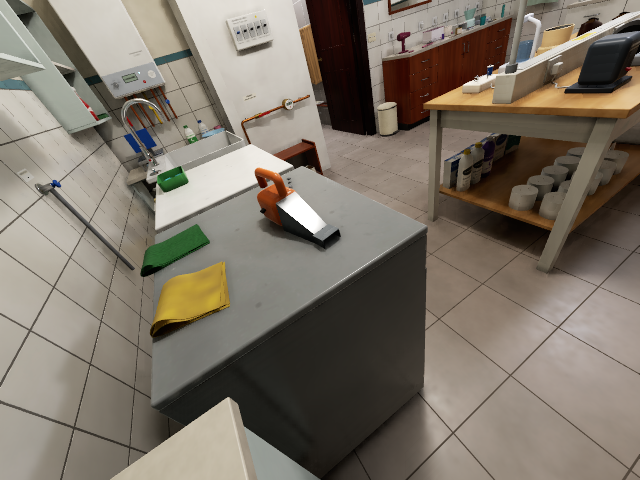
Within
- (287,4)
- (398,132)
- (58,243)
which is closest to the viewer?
(58,243)

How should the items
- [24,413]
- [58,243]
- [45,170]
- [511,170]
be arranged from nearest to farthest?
[24,413], [58,243], [45,170], [511,170]

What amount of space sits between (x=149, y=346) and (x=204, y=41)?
2.24 meters

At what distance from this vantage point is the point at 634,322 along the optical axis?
1.02m

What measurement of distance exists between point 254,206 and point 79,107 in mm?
1656

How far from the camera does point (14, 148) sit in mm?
1003

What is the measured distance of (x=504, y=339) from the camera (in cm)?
108.8

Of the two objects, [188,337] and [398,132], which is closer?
[188,337]

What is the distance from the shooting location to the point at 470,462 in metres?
0.83

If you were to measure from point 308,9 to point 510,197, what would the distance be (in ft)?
12.10

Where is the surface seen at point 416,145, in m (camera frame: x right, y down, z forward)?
(1.143, -1.119, 2.915)

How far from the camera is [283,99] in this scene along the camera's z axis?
244.4 cm

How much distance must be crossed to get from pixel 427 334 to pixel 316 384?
823 millimetres

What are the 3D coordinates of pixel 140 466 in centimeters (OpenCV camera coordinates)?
(-21.6, 27.2, 29.6)

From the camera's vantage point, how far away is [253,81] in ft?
7.38

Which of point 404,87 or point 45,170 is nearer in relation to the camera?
point 45,170

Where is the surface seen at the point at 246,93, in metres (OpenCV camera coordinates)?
(-0.676, -1.348, 2.265)

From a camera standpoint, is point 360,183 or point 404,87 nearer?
point 360,183

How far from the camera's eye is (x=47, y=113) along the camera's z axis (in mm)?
1447

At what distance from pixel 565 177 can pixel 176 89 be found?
3.02 metres

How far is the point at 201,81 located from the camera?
7.679 feet

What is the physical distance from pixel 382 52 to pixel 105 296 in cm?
372.7

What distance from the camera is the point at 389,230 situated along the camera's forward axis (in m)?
0.53
